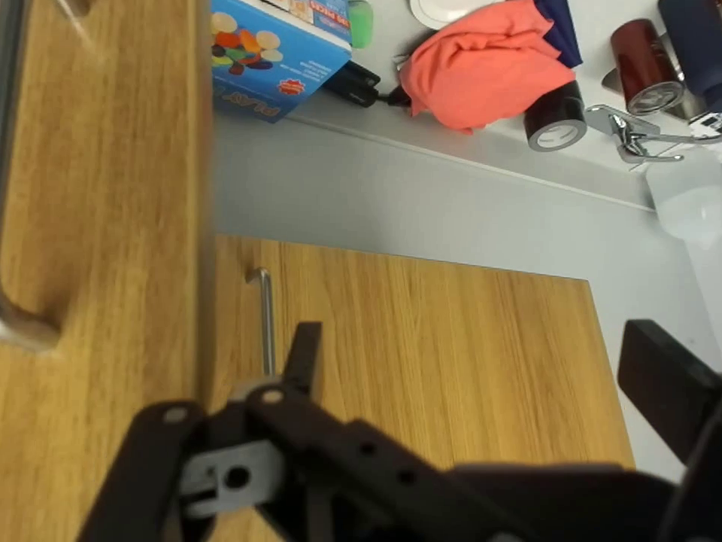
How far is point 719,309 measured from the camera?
1.44m

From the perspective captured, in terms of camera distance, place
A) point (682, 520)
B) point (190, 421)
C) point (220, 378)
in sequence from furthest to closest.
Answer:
point (220, 378), point (190, 421), point (682, 520)

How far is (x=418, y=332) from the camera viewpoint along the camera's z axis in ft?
1.57

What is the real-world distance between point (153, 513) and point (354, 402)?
13.62 inches

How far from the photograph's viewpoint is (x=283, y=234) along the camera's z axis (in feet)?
2.90

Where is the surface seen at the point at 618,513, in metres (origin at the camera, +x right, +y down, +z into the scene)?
(0.040, 0.038, 0.085)

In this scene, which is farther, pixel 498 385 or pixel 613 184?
pixel 613 184

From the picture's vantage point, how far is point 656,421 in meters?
0.14

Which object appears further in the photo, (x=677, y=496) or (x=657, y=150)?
(x=657, y=150)

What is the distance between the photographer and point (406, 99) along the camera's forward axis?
103.1 centimetres

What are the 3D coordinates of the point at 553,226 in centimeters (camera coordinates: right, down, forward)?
(43.3, -10.1, 124.4)

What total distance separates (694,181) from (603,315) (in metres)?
0.42

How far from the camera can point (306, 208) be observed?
3.011ft

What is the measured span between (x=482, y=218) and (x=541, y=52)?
34.0 centimetres

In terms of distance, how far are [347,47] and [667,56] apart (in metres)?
0.57

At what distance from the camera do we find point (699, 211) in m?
1.34

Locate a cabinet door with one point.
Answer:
(104, 233)

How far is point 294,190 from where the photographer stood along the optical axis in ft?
3.00
